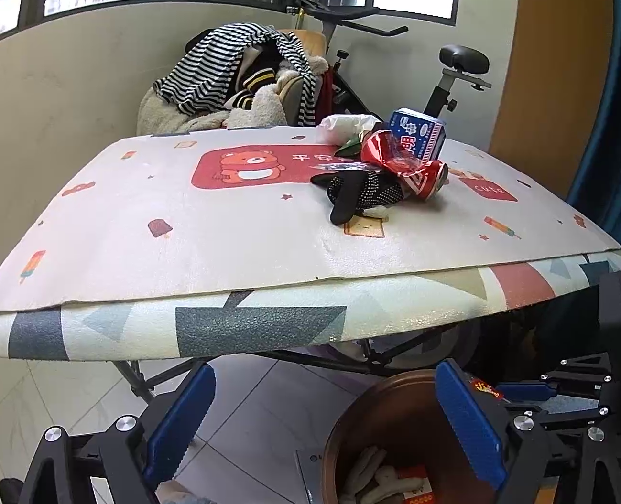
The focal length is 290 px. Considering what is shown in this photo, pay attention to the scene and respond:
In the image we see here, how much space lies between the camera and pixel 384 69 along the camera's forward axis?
1.25 meters

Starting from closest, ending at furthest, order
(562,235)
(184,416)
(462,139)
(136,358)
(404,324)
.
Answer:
(184,416) < (136,358) < (404,324) < (562,235) < (462,139)

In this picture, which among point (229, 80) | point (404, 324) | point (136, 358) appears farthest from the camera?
point (229, 80)

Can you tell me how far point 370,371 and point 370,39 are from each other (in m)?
1.52

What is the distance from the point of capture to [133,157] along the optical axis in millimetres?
456

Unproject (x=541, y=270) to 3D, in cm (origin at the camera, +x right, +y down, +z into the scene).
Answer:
(25.5, 1.4, 25.2)

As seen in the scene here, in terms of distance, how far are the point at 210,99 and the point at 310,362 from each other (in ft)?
2.85

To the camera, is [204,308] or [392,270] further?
[392,270]

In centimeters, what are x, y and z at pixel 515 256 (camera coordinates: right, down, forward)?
(22.1, -0.1, 26.3)

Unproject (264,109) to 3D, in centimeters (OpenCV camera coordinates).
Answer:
(-12.7, -39.3, 73.4)

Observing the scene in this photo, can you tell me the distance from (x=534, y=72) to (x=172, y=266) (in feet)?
3.08

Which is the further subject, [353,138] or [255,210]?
[353,138]

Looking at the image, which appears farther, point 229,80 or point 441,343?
point 229,80

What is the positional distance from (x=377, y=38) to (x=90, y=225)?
1.52 meters

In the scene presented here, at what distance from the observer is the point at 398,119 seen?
0.39 metres

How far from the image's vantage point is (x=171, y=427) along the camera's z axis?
2.72 inches

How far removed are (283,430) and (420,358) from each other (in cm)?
33.5

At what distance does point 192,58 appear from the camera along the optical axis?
31.70 inches

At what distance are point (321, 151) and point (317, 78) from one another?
0.60 m

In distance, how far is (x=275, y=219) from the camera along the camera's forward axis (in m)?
0.29

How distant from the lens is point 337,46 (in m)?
1.31

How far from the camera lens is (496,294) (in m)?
0.22

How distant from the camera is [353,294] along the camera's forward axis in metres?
0.21
